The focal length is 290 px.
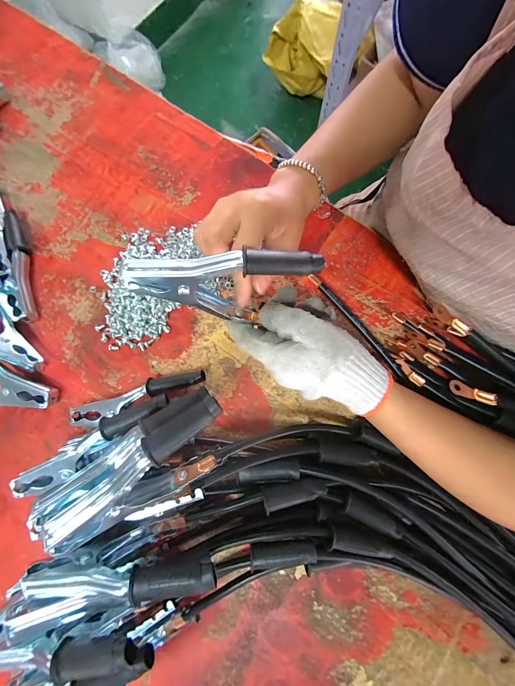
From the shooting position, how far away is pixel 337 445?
29.6cm

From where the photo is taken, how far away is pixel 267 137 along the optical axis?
0.703 metres

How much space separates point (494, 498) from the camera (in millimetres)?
232

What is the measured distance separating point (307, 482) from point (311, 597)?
0.126 metres

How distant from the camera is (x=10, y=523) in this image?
31.3 centimetres

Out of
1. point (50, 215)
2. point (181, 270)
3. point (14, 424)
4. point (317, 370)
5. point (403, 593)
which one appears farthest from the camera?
point (50, 215)

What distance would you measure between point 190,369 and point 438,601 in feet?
1.162

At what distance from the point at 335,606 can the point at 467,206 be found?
1.256ft

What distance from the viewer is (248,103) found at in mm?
1413

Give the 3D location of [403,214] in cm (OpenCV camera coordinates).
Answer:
(14.7, -13.0, 29.3)

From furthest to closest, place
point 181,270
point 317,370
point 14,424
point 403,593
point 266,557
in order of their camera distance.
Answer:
point 14,424
point 403,593
point 266,557
point 317,370
point 181,270

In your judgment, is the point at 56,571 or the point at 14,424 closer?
the point at 56,571

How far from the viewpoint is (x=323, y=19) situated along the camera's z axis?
1203 mm

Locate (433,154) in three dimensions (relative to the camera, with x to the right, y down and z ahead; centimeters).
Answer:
(11.6, -12.5, 19.1)

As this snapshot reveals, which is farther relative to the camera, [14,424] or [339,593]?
[14,424]

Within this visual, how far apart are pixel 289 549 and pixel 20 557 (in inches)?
11.01

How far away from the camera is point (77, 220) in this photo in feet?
1.246

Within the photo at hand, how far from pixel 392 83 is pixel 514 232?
216 mm

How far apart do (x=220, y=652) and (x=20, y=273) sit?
46.8 cm

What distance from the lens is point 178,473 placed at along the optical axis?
0.252 metres

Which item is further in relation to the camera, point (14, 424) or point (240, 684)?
point (14, 424)

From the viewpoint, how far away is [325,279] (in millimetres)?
361

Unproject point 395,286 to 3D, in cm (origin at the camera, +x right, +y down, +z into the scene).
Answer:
(17.1, -7.1, 35.9)
